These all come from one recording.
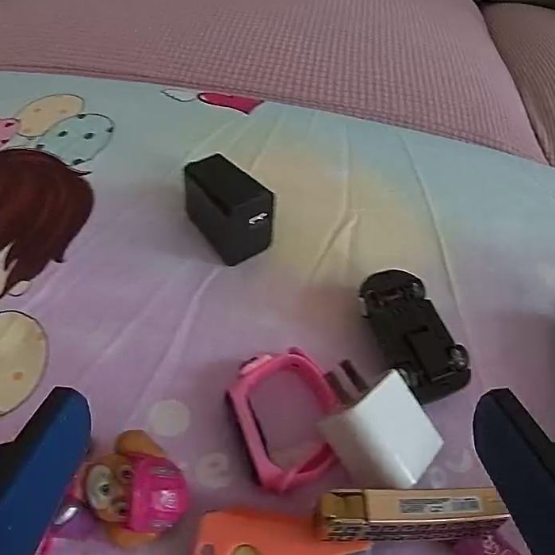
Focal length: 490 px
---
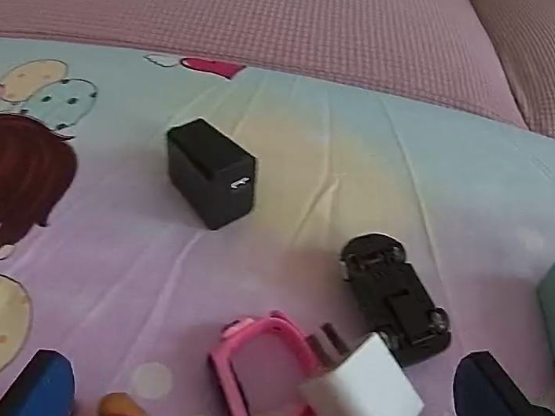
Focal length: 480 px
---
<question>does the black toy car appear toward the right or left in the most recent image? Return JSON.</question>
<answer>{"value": "right"}</answer>
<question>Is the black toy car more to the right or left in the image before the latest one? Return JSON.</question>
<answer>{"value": "right"}</answer>
